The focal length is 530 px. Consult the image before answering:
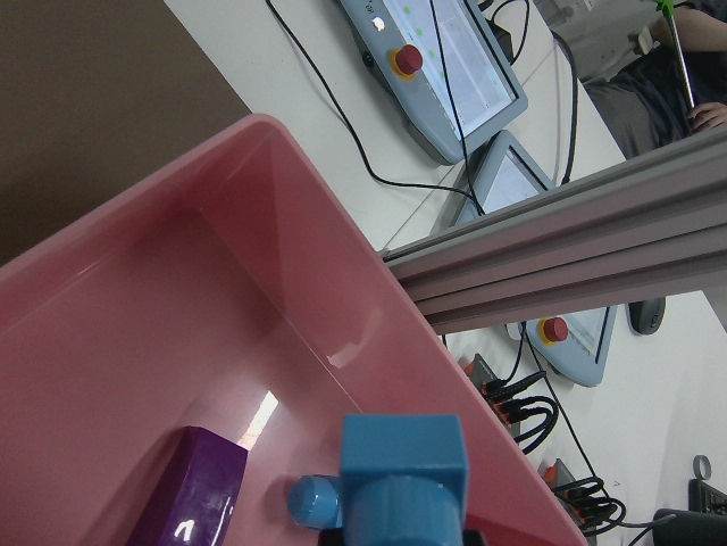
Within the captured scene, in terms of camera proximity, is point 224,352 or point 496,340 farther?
point 496,340

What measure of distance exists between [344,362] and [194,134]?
0.172 meters

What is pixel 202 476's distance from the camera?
0.259 m

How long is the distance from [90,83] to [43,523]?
0.230 meters

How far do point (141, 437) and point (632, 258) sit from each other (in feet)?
0.848

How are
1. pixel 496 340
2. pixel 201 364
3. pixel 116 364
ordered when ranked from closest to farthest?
pixel 116 364
pixel 201 364
pixel 496 340

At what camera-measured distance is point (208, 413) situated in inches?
11.71

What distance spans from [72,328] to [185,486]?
0.097 metres

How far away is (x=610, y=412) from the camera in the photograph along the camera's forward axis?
749 millimetres

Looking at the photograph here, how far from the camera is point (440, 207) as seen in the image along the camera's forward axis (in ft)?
2.041

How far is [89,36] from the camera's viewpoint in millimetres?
305

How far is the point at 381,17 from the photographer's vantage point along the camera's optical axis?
1.904 feet

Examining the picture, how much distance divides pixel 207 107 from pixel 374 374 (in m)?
0.202

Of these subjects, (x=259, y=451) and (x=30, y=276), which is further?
(x=259, y=451)

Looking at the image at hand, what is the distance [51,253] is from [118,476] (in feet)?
0.454

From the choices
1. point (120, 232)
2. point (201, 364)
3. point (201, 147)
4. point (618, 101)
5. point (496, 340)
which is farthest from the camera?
point (618, 101)

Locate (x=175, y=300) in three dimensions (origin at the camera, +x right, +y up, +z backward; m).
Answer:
(-0.107, -0.014, -0.299)

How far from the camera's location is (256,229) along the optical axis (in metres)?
0.302

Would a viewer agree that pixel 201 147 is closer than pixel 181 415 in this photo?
Yes

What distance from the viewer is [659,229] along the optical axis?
22.7 cm

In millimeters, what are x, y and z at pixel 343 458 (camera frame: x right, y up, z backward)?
(-5, -43, -125)

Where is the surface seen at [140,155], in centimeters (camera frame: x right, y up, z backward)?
(-13.0, 7.0, -30.8)

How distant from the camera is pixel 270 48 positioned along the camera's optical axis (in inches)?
20.57
